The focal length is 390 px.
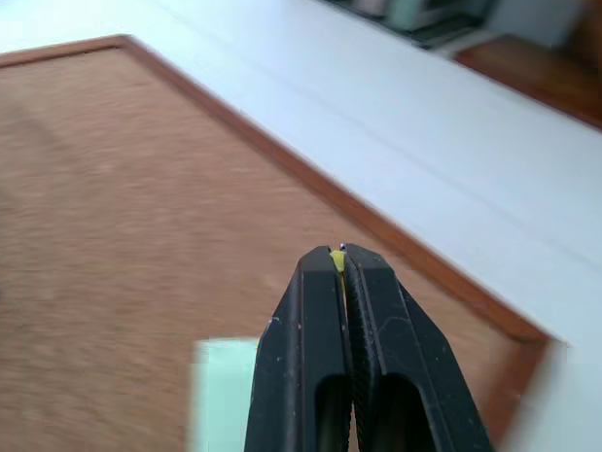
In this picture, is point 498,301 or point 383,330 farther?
point 498,301

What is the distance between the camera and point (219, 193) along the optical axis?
0.219 meters

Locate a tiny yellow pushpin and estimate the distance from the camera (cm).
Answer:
(336, 260), 9.0 cm

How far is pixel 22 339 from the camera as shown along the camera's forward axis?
0.477ft

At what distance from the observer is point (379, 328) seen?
0.217 feet

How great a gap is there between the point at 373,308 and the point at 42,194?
19.8 centimetres

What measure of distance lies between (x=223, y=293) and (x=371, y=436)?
11.9 centimetres

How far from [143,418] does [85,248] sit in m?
0.086

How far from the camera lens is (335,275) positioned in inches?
3.09

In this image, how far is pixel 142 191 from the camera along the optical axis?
8.30 inches

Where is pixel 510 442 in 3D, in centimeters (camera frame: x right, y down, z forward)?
(8.4, 8.7, 15.4)

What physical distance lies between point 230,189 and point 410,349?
0.176 metres

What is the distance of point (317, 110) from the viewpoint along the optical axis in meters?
0.327

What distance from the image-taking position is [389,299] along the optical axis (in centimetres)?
7.2

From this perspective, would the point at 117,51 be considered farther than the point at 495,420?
Yes

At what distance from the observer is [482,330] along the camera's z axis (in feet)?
0.596

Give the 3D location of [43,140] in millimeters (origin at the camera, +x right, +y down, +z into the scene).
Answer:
(-155, -51, 227)

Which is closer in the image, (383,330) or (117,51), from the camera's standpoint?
(383,330)
